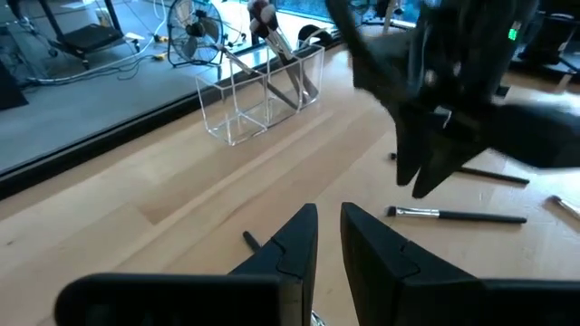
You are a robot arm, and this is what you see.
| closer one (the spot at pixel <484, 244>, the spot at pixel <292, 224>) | the spot at pixel <292, 224> |
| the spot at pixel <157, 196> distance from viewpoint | 302 mm |
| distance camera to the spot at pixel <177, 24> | 2548 mm |
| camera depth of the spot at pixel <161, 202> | 296 mm |
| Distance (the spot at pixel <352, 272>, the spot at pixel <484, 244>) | 239 mm |
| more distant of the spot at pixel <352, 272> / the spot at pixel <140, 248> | the spot at pixel <140, 248> |
